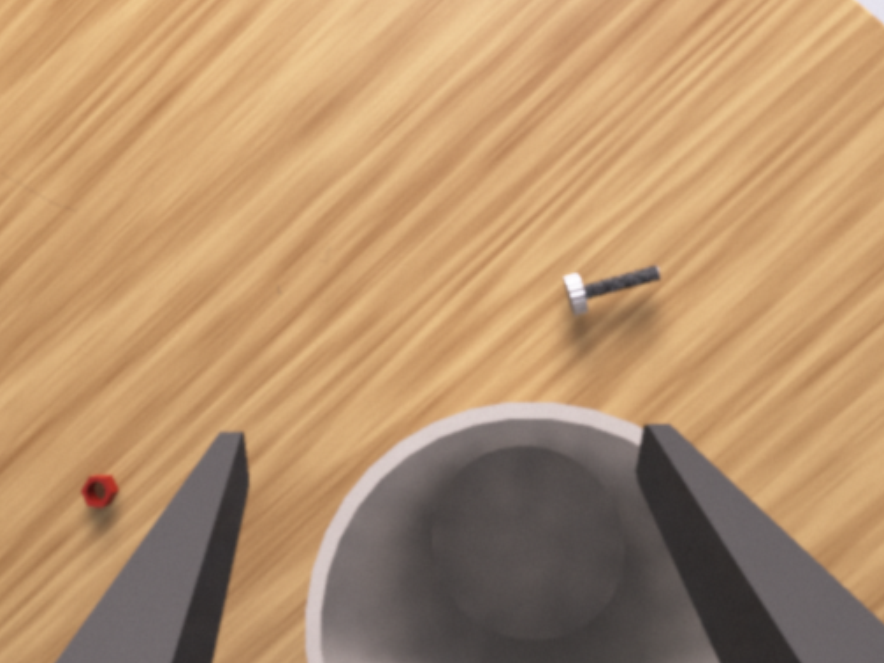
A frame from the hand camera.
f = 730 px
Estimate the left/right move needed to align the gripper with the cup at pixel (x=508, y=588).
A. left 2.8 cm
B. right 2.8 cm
B. right 2.8 cm
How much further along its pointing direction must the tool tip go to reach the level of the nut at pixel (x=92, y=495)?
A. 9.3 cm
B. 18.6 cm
A. 9.3 cm
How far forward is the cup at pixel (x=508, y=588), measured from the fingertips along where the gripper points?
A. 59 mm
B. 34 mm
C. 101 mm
A. 59 mm
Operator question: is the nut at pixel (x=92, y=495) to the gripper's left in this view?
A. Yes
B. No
A. Yes
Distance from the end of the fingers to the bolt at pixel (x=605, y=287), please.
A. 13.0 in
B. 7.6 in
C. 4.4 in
C. 4.4 in
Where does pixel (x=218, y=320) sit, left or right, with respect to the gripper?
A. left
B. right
A. left
